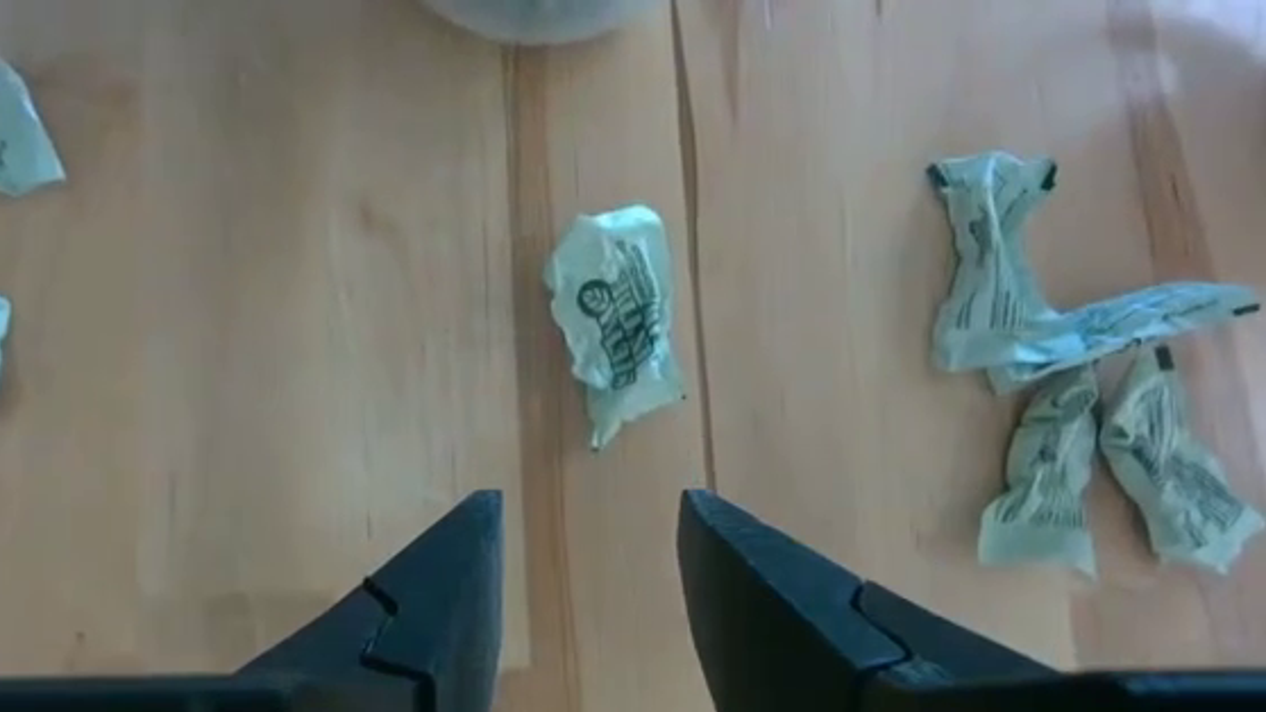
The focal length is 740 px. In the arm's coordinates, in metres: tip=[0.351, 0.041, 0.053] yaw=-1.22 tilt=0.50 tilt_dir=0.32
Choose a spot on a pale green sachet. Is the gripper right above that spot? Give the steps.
Pale green sachet: at (611, 268)
Going straight down, the gripper lands at: (578, 522)
Gap right in the picture ≈ 0.007 m
Gap up in the picture ≈ 0.057 m
Picture right, in the arm's axes = (cos(yaw), sin(yaw)) = (cos(-1.22), sin(-1.22)) = (0.344, -0.939)
Picture up, in the arm's axes = (-sin(yaw), cos(yaw)) = (0.939, 0.344)
Move = gap right · picture right + gap up · picture up = 0.007 · (0.344, -0.939) + 0.057 · (0.939, 0.344) = (0.056, 0.013) m
Target = tip + move = (0.351, 0.041) + (0.056, 0.013) = (0.407, 0.054) m
Distance to move = √(0.056² + 0.013²) = 0.057 m
Lined up (within 0.02 m)? 0.057 ≥ 0.02, so no
